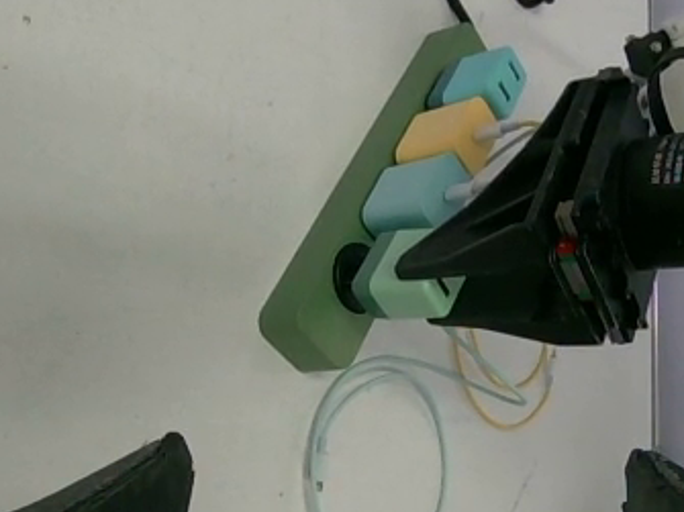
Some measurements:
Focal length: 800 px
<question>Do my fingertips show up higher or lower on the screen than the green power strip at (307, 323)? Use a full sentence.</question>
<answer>In the frame, the fingertips appear lower than the green power strip at (307, 323).</answer>
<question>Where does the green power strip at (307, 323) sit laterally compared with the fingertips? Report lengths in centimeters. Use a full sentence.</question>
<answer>Measured sideways from the fingers, the position of the green power strip at (307, 323) is 6.0 centimeters left.</answer>
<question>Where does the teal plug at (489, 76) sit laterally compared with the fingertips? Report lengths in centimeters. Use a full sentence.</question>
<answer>Measured sideways from the fingers, the position of the teal plug at (489, 76) is 3.0 centimeters right.</answer>
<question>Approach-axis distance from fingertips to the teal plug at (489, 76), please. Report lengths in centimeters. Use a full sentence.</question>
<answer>Measured along the approach axis, the fingertips are short of the teal plug at (489, 76) by 32.9 centimeters.</answer>
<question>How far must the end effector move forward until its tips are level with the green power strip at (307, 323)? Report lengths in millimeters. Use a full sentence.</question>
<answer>Along where the gripper points, the separation between its tips and the green power strip at (307, 323) is 183 millimeters.</answer>
